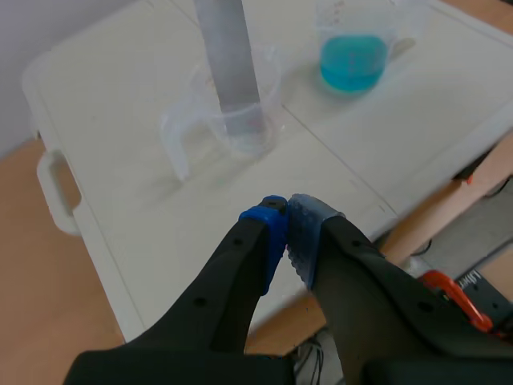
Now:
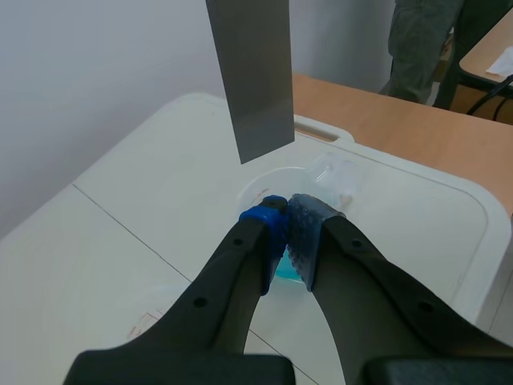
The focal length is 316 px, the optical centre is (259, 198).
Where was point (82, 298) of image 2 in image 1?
[157, 73]
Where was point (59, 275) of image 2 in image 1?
[139, 54]
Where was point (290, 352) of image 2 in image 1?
[322, 137]
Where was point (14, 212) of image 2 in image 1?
[95, 13]
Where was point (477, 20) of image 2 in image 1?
out of view
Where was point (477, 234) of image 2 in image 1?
out of view
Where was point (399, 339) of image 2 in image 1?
on the gripper
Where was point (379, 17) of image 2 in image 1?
out of view
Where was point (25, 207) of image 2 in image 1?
[105, 11]
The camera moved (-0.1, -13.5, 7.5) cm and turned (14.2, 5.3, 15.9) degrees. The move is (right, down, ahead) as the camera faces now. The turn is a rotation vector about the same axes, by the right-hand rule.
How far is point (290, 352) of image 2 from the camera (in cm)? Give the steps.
Same point in image 1: (322, 137)
Lens distortion: small
Corrected for the turn = (322, 137) rotated by (-14.2, -5.3, -15.9) degrees = (284, 205)
Disparity in y = 205 - 352 = -147 px
Pixels from centre = 205 - 198 = 7 px
Depth = (focal length * move down - pixels from centre * move ahead) / disparity = (316 * (-13.5) - 7 * 7.5) / (-147) = (-4266 - 52.5) / (-147) = -4318.5 / (-147) = 29.4 cm
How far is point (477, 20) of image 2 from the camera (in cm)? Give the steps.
Same point in image 1: out of view, so can't triangulate
Depth ≈ 99.7 cm
